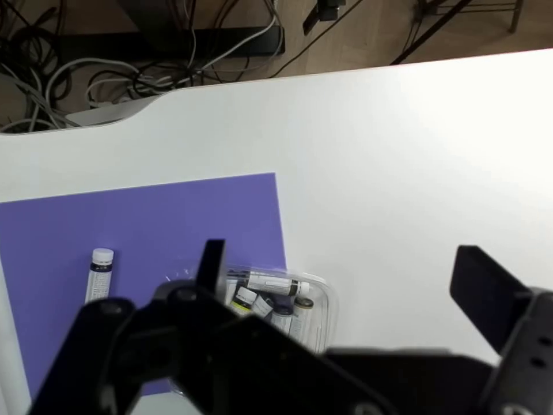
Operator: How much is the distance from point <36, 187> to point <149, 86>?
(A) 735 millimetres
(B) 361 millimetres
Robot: (A)
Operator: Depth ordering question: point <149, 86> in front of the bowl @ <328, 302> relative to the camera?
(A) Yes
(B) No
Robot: (B)
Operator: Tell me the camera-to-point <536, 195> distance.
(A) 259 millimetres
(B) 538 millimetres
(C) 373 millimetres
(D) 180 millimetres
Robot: (B)
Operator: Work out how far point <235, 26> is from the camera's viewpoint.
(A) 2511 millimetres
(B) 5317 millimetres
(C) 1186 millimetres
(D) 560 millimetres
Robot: (C)
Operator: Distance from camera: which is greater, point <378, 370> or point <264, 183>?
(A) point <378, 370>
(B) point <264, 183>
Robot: (B)
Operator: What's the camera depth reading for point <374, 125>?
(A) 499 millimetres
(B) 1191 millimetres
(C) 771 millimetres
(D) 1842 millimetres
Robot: (A)
